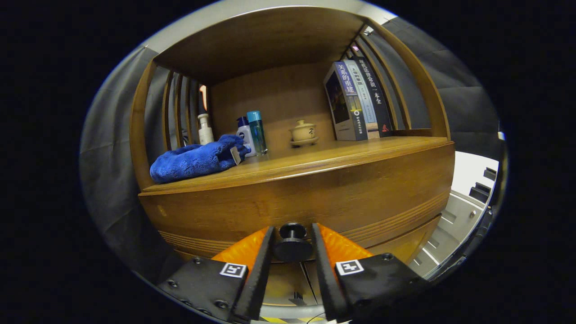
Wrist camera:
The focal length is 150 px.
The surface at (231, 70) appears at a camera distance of 0.403 metres.
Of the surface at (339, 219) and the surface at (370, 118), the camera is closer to the surface at (339, 219).
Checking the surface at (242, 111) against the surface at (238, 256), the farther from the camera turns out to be the surface at (242, 111).
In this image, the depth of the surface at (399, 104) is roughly 0.235 metres.
